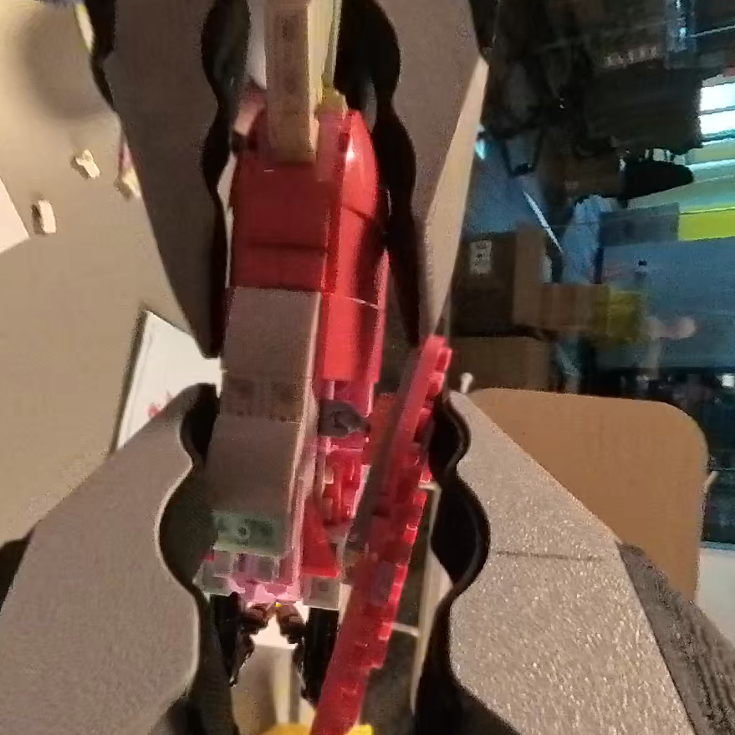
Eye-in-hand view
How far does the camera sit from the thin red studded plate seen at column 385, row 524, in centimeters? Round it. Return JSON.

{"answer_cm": 12}

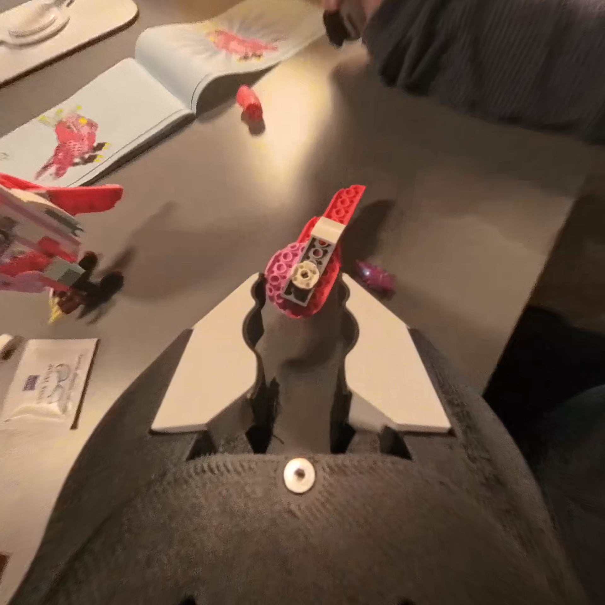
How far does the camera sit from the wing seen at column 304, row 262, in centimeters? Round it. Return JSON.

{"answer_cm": 13}

